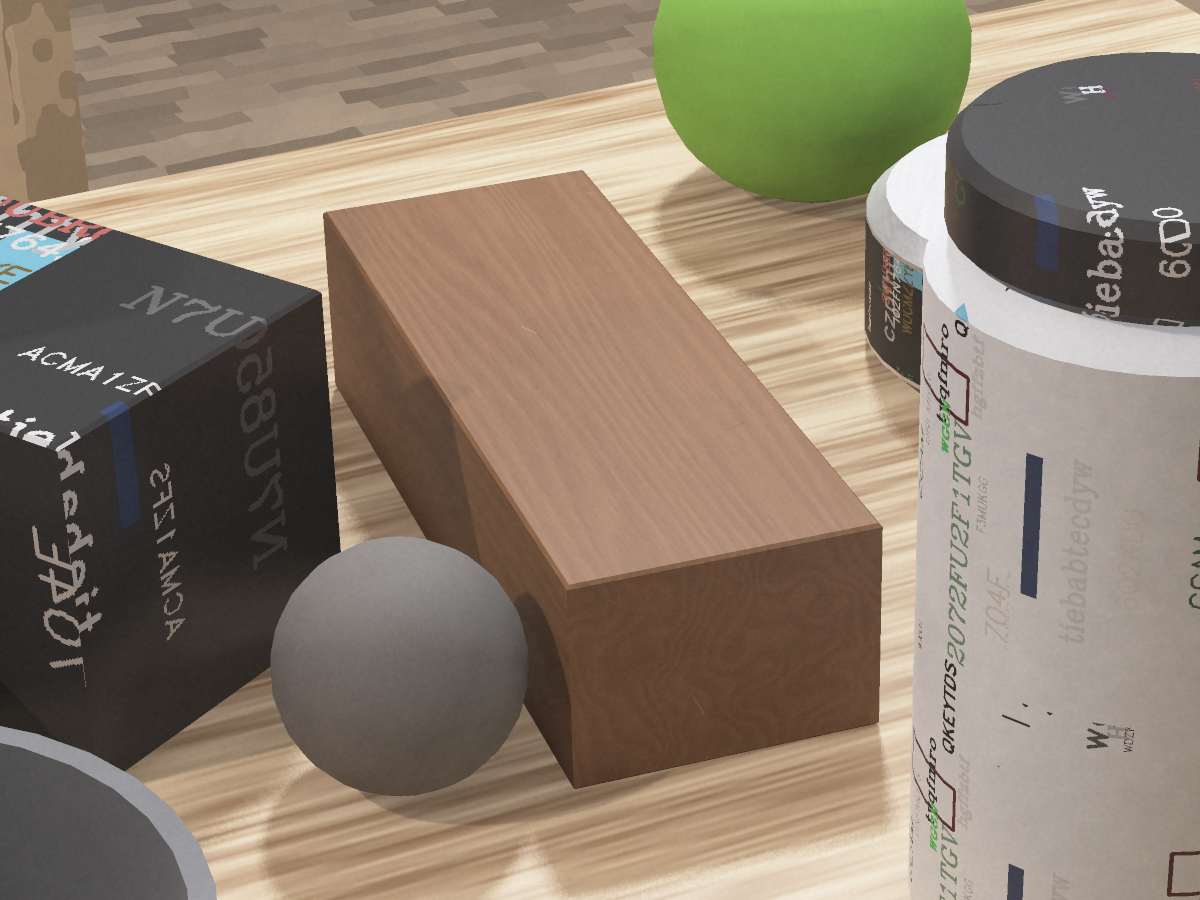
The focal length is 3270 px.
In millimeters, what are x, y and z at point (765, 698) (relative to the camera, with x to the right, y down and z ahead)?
(28, 42, 550)

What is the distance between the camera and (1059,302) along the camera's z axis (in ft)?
1.417

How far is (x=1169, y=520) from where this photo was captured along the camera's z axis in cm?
43.8

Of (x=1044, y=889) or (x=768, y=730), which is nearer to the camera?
(x=1044, y=889)

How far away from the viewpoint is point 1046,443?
0.439 meters

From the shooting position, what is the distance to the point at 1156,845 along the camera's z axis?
0.464m

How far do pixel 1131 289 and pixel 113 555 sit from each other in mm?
189

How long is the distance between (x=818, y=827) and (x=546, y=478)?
0.076m

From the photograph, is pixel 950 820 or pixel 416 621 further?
pixel 416 621

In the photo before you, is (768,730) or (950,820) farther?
(768,730)

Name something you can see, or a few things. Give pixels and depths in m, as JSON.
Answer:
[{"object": "block", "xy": [606, 476], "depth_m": 0.558}]

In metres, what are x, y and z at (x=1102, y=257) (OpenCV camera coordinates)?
(0.065, -0.025, 0.425)

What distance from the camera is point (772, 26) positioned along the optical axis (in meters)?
0.707

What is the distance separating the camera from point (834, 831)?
0.534m

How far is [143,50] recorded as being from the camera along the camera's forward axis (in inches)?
106.86

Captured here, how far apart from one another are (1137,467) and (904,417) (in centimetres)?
22.2

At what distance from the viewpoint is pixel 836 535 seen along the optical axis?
0.539 meters

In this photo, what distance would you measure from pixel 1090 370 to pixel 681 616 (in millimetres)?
123
